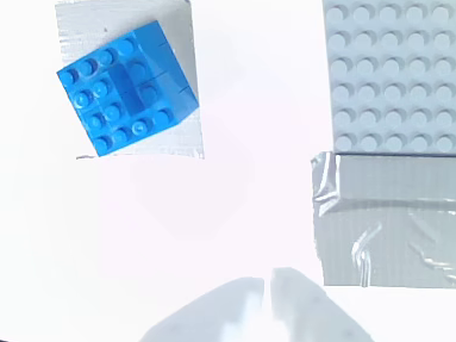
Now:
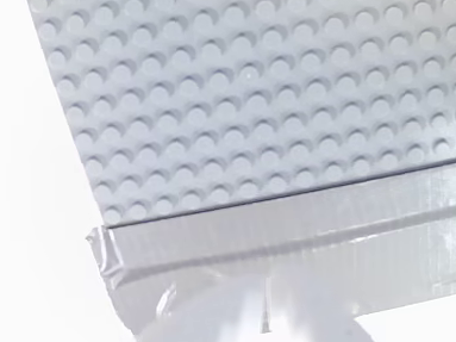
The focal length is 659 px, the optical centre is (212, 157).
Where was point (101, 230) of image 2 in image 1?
[329, 155]
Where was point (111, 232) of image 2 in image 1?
[338, 159]
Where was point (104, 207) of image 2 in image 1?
[338, 134]
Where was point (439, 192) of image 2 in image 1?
out of view
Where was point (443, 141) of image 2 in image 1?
out of view
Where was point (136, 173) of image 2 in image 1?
[377, 107]
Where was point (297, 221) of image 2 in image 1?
out of view
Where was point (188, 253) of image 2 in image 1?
[402, 193]
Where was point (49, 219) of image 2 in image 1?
[282, 136]
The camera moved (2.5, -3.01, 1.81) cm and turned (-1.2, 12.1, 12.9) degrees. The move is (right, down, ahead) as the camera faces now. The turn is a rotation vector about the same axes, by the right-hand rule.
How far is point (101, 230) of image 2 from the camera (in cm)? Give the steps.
Match in image 1: (329, 155)
Lens distortion: small
With the camera's turn undone = (329, 155) rotated by (1.2, -12.1, -12.9) degrees = (185, 131)
Disparity in y = 131 − 230 = -99 px
Pixels from centre = 131 − 157 = -26 px
Depth = (focal length × move down − pixels from centre × move ahead) / disparity = (659 × (-3.01) − (-26) × 1.81) / (-99) = (-1983.59 − (-47.06)) / (-99) = -1936.53 / (-99) = 19.6 cm
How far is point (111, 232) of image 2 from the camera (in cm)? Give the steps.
Match in image 1: (338, 159)
Lens distortion: small
With the camera's turn undone = (338, 159) rotated by (1.2, -12.1, -12.9) degrees = (194, 133)
Disparity in y = 133 − 232 = -99 px
Pixels from centre = 133 − 157 = -24 px
Depth = (focal length × move down − pixels from centre × move ahead) / disparity = (659 × (-3.01) − (-24) × 1.81) / (-99) = (-1983.59 − (-43.44)) / (-99) = -1940.15 / (-99) = 19.6 cm
